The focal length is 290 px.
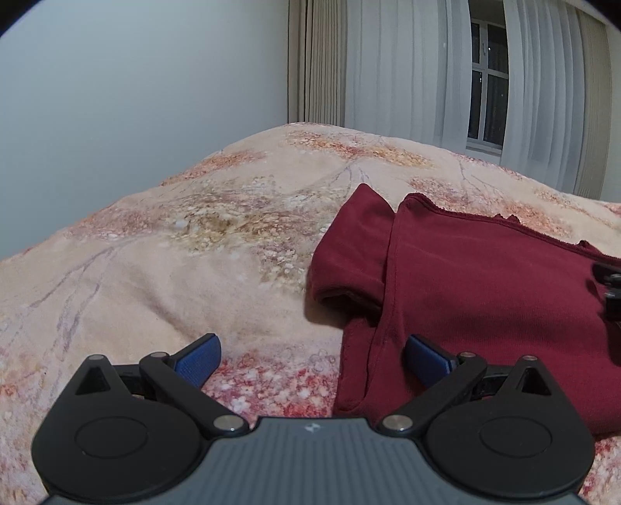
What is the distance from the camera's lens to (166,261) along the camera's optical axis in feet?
0.618

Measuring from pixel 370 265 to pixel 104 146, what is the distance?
129.6 centimetres

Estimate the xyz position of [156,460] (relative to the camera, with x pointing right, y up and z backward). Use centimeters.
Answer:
(-3.2, -3.8, -4.2)

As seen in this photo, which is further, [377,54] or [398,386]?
[377,54]

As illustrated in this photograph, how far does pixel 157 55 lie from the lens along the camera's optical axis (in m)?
0.968

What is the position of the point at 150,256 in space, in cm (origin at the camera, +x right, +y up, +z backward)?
(-12.3, 1.0, -19.4)

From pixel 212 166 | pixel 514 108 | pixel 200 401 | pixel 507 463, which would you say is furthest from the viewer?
pixel 514 108

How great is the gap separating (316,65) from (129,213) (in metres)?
2.577

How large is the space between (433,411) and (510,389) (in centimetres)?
2.8

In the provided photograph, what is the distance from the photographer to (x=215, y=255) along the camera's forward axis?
19.7 cm

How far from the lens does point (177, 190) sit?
14.03 inches

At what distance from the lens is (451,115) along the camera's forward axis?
202.8cm

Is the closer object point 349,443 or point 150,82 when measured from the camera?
point 349,443

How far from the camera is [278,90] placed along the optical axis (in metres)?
2.154

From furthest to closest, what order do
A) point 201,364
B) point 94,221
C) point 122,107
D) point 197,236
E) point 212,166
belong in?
point 122,107 → point 212,166 → point 94,221 → point 197,236 → point 201,364

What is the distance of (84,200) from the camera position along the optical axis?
891 millimetres

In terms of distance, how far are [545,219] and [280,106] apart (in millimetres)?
2419

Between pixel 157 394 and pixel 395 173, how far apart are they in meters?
0.434

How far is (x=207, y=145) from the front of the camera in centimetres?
155.5

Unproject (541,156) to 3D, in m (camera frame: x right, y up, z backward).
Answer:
(2.083, 1.030, -1.851)

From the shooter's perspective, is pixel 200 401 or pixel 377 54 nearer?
pixel 200 401

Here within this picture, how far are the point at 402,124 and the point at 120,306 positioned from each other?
2610mm

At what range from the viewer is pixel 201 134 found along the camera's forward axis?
1.483m
